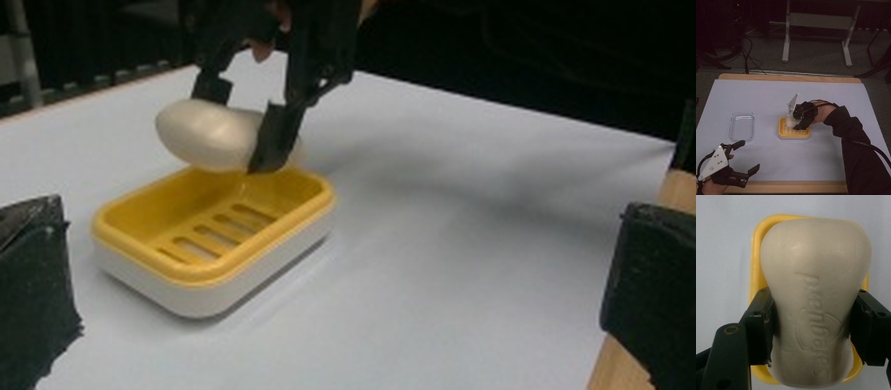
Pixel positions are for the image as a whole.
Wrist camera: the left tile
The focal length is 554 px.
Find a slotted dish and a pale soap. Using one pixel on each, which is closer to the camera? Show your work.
Slotted dish: pixel (212, 238), depth ≈ 33.0 cm
Pale soap: pixel (215, 136), depth ≈ 26.6 cm
Depths: 26.6 < 33.0
Closer to the camera: pale soap
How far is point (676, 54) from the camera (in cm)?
30.3
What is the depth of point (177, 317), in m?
0.283
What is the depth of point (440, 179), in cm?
43.4
